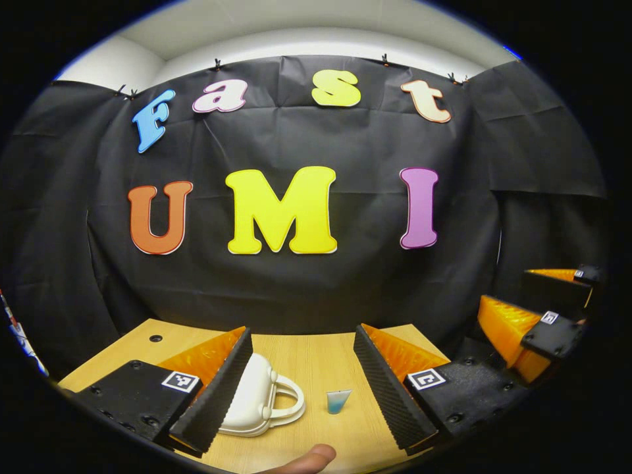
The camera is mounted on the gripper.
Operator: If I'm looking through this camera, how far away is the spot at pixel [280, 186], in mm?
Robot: Roughly 614mm.
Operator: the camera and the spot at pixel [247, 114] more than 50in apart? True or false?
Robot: False.
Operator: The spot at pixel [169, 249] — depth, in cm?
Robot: The camera is 59.7cm from the spot at pixel [169, 249].
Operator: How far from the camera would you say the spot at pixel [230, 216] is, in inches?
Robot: I'd say 24.1in.
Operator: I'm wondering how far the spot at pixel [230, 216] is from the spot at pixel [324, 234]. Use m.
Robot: That's roughly 0.300m.
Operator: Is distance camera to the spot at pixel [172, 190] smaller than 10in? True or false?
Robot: False.
